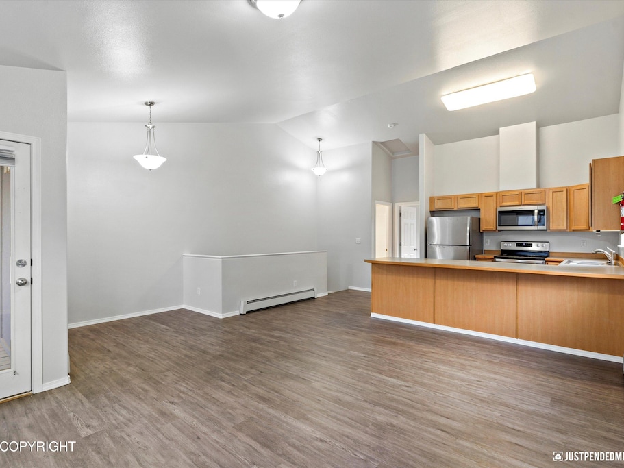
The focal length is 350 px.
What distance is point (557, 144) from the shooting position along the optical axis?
18.7 feet

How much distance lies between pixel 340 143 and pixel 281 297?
3626 millimetres

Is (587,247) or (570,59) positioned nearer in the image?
(570,59)

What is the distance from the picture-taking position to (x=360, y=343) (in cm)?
385

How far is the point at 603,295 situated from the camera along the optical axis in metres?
3.34

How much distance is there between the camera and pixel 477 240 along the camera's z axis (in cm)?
619

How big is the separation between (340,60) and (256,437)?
3.35m

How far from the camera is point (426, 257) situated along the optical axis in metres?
6.53

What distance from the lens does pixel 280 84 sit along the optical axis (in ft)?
13.4

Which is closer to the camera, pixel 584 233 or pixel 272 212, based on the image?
pixel 584 233

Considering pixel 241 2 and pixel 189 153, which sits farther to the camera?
pixel 189 153

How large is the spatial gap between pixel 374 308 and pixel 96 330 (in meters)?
3.73

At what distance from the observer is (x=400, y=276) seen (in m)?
4.78

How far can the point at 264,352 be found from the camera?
359 cm

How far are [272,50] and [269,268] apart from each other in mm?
3556

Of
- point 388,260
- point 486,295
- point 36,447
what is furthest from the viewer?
point 388,260

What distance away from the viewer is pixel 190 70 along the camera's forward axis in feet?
10.8

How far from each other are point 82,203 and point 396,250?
20.1 feet

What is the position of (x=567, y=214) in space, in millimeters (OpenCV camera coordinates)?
(3876, -301, 5353)

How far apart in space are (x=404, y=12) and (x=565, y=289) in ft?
9.90

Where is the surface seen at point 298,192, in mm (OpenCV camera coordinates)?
(-308, -911, 7719)

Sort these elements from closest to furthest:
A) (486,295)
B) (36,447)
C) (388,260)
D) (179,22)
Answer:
(36,447) → (179,22) → (486,295) → (388,260)

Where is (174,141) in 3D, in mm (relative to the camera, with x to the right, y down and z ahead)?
(-2242, -1503, 5622)
